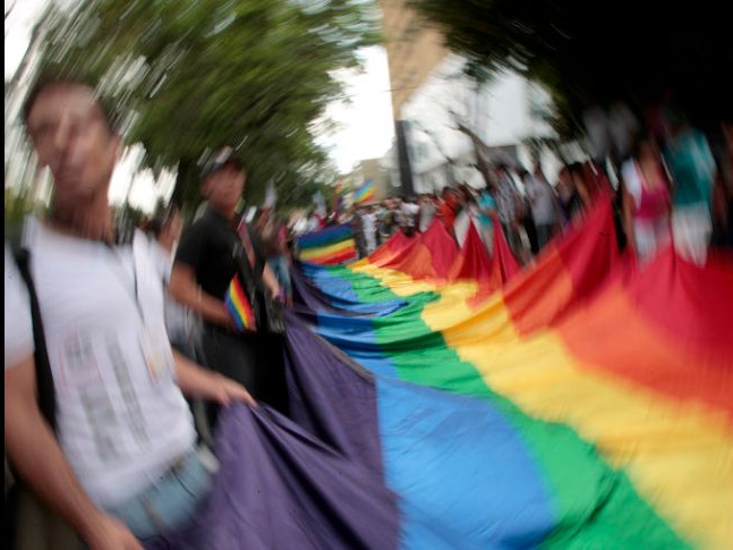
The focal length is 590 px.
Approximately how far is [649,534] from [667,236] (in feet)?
6.53

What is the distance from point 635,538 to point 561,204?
4.69 m

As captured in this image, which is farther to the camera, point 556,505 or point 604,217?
point 604,217

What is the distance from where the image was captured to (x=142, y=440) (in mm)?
1291

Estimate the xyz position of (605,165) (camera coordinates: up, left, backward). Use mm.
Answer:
(894, -1944, -4815)

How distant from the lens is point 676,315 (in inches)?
114

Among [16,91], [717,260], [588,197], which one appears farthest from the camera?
[588,197]

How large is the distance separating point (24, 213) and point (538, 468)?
6.48 feet

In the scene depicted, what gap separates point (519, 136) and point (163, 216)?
4.54m

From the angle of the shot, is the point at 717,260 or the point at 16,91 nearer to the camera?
the point at 16,91

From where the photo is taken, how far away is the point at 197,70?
6.56m

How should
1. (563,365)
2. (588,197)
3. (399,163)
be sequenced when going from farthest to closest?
1. (399,163)
2. (588,197)
3. (563,365)

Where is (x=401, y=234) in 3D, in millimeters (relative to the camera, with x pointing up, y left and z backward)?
(941, -810, -13698)

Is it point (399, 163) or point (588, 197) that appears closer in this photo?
point (588, 197)

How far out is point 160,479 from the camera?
1.33 meters

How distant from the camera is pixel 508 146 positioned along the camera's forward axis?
7792 mm

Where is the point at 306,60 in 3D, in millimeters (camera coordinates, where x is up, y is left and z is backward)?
(2705, 758, -7505)

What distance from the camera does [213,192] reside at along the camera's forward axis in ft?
9.09

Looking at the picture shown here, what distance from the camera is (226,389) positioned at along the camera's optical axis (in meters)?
1.81

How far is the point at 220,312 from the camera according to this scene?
2.63 m

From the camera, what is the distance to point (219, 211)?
109 inches

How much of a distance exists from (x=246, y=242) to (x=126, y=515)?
2.53 meters

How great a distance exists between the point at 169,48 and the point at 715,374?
493 cm
